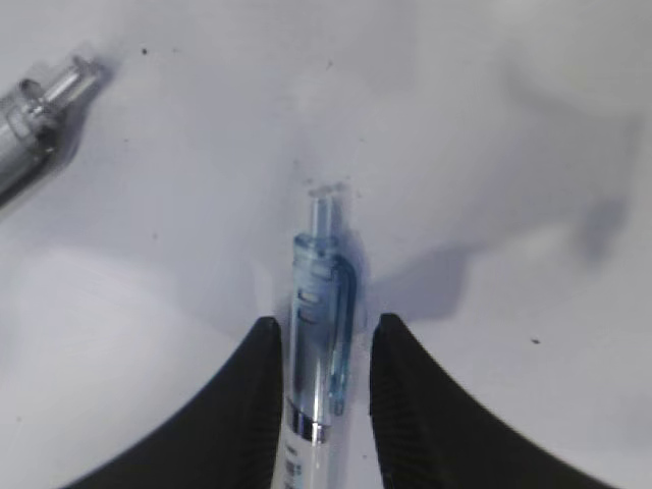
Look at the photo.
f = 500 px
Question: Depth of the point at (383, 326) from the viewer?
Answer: 4.3 inches

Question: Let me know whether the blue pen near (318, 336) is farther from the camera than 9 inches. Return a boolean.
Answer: False

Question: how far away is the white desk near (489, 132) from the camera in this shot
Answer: 4.6 inches

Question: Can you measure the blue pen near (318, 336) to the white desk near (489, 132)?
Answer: 2.5 inches

